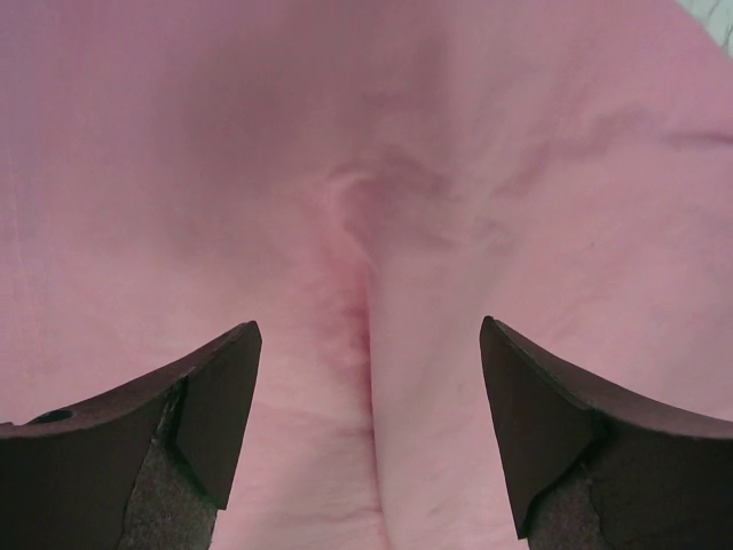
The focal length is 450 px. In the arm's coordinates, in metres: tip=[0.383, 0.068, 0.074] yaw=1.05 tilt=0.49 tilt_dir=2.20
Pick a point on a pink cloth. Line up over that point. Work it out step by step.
Pink cloth: pixel (360, 177)
Spot straight below the gripper: (339, 261)
Gap right in the picture: about 0.010 m
Gap up in the picture: about 0.038 m
Picture right, in the arm's axes = (cos(yaw), sin(yaw)) = (cos(1.05), sin(1.05)) = (0.498, 0.867)
Picture up, in the arm's axes = (-sin(yaw), cos(yaw)) = (-0.867, 0.498)
Move = gap right * picture right + gap up * picture up = 0.010 * (0.498, 0.867) + 0.038 * (-0.867, 0.498) = (-0.028, 0.028) m
Target = tip + move = (0.383, 0.068) + (-0.028, 0.028) = (0.355, 0.096) m
Distance to move = sqrt((-0.028)^2 + 0.028^2) = 0.040 m
Lined up to begin with (within 0.02 m)? 0.040 >= 0.02, so no
